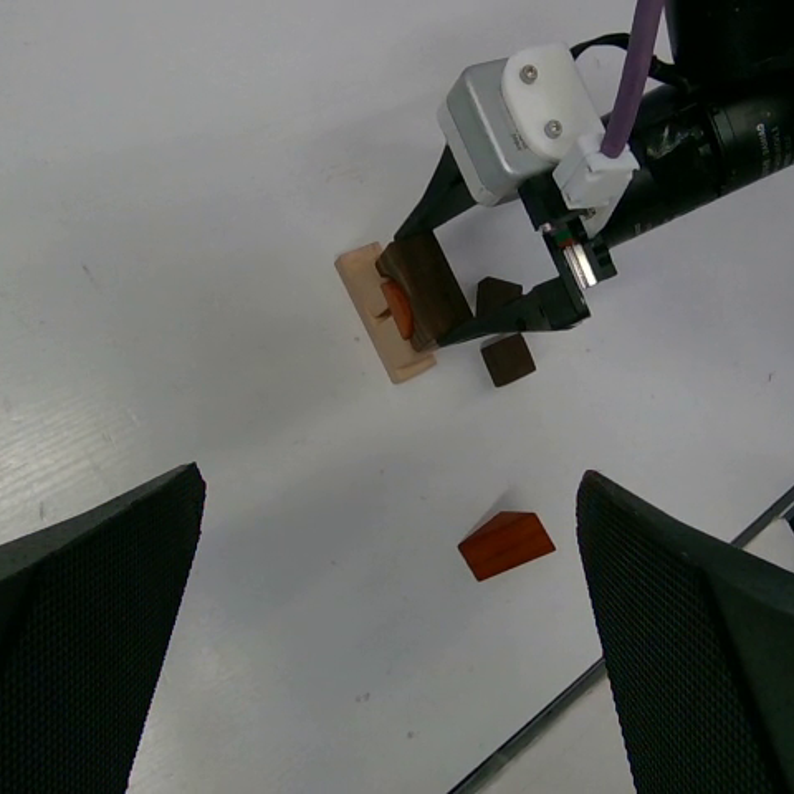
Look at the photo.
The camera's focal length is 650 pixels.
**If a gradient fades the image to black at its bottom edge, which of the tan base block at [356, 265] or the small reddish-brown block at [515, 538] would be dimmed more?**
The small reddish-brown block

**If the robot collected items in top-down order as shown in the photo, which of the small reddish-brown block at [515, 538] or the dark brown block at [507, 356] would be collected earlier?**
The dark brown block

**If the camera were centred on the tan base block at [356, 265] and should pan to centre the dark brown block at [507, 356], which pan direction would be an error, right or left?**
Left

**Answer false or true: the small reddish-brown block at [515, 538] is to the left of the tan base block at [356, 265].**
False

